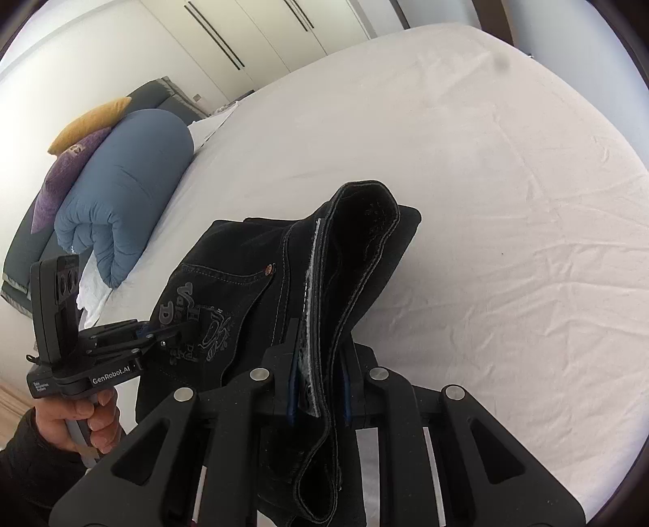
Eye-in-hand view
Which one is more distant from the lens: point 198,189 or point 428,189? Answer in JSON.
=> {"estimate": "point 198,189"}
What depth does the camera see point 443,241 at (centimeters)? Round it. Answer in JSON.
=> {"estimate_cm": 22}
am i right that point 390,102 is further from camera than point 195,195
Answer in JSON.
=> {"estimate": false}
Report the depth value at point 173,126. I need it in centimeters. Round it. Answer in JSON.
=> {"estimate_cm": 92}
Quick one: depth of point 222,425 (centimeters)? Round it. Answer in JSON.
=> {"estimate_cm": 6}
